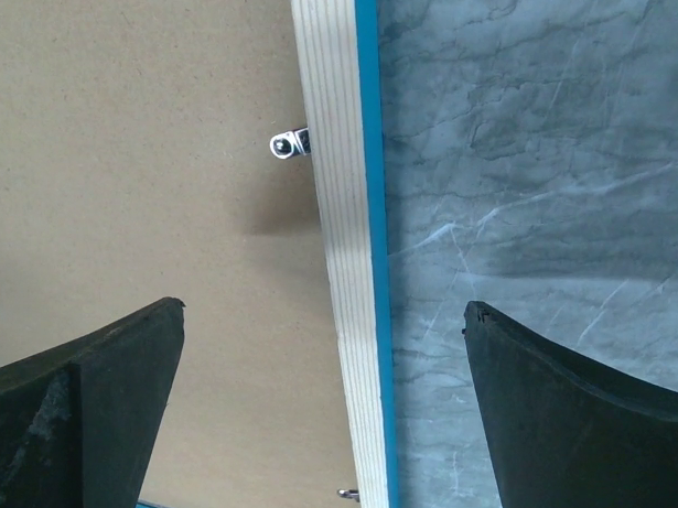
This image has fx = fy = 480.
Camera distance of the point at [84, 94]?
Answer: 15.5 cm from the camera.
How far back from the lens is the point at [451, 288]?
Answer: Looks like 16.8 cm.
Determine the additional camera distance of the point at [283, 427] over the point at [602, 192].
Answer: By about 11.7 cm.
